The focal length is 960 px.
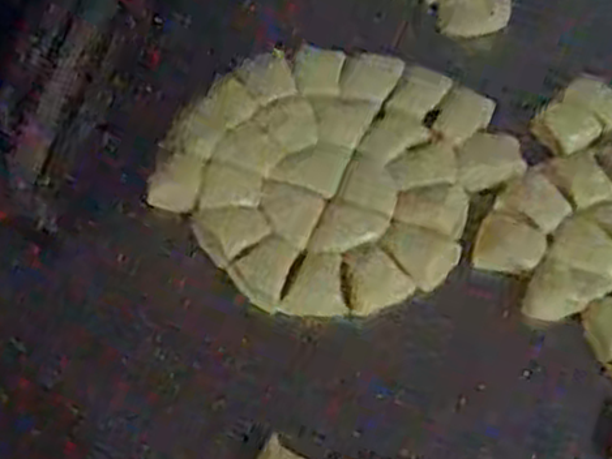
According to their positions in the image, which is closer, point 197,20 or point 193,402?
point 193,402

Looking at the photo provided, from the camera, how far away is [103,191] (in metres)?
0.551

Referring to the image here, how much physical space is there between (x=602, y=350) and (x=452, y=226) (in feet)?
0.370

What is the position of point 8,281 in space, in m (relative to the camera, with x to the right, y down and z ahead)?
(-0.160, 0.028, 0.515)

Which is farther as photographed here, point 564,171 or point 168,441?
point 564,171

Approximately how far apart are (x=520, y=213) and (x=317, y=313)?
13.9cm

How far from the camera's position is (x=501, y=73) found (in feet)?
2.045

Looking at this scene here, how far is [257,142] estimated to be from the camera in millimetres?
586

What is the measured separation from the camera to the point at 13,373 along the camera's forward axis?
0.510 m

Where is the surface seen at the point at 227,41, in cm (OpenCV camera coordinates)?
(-4.8, -11.6, 59.8)

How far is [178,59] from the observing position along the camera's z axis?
58.3cm

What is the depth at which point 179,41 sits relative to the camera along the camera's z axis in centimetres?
58.4

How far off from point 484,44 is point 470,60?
0.055ft

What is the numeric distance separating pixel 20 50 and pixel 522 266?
31.1 cm

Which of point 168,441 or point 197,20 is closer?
point 168,441

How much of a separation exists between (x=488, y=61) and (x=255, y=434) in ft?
0.932

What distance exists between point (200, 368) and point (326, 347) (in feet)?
0.240

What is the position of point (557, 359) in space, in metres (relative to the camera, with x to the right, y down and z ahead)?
(0.145, 0.075, 0.550)

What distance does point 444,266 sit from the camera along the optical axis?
0.566m

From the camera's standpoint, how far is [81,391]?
0.523 metres

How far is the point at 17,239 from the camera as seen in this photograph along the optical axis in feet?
1.710
